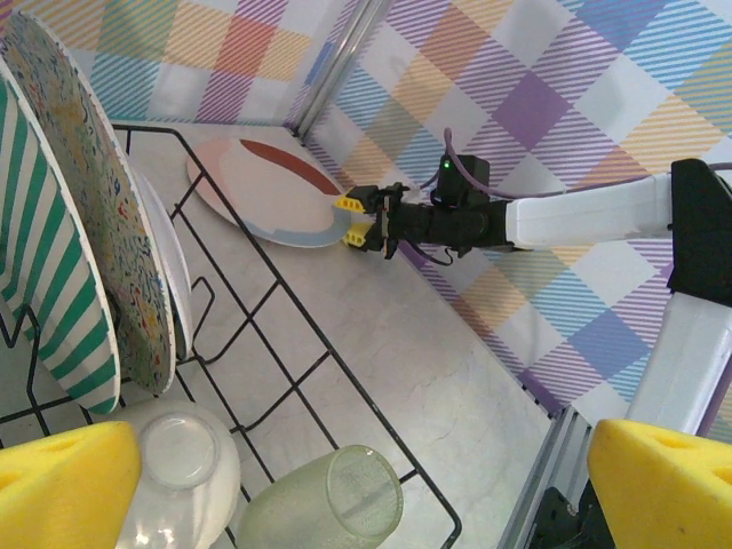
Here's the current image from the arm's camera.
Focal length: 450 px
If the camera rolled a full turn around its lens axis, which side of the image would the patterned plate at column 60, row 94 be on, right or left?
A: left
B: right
A: left
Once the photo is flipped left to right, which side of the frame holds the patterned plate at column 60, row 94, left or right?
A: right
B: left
A: right
